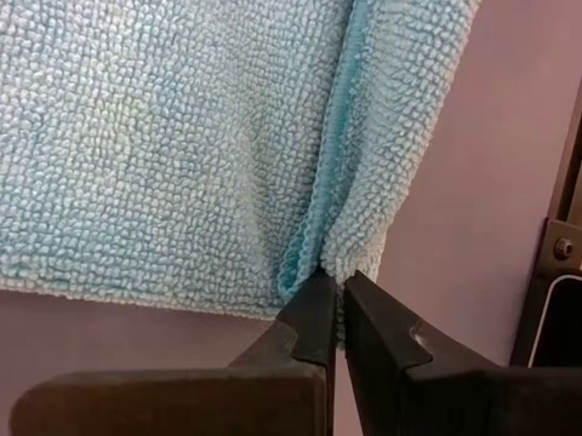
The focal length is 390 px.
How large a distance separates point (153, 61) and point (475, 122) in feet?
0.322

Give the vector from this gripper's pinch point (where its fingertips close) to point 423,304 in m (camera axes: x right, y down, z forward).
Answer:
(0.031, 0.008, 0.019)

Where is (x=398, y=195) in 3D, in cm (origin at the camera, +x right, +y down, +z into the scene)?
(2.7, -0.6, 9.7)

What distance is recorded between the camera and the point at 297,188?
0.352ft

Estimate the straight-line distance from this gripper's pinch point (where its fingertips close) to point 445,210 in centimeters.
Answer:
4.7

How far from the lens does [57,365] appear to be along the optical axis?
9.4cm

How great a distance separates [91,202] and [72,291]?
0.020 metres

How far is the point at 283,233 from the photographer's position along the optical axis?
0.107 metres

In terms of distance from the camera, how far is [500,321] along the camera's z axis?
0.139 m

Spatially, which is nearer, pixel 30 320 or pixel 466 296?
pixel 30 320

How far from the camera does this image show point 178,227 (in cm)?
9.7

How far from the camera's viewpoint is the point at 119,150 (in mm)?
92

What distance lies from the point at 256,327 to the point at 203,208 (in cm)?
3.7

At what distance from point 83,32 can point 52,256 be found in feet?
0.164

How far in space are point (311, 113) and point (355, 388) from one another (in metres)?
0.070

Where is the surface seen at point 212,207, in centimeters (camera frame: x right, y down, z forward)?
(-2.0, -0.3, 10.0)

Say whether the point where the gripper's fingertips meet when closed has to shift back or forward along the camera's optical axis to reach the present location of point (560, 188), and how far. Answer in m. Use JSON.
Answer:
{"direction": "forward", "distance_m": 0.031}

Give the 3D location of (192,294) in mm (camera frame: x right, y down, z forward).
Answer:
(-25, 19, 99)

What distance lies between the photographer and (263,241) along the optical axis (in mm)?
107

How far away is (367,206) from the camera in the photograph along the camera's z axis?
0.099 metres

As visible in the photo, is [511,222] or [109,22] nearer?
[109,22]

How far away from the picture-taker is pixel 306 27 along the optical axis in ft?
0.343

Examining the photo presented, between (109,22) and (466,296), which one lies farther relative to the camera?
(466,296)

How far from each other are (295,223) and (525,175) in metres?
0.086

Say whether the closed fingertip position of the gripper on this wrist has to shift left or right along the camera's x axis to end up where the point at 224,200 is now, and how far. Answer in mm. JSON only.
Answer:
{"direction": "left", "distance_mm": 30}
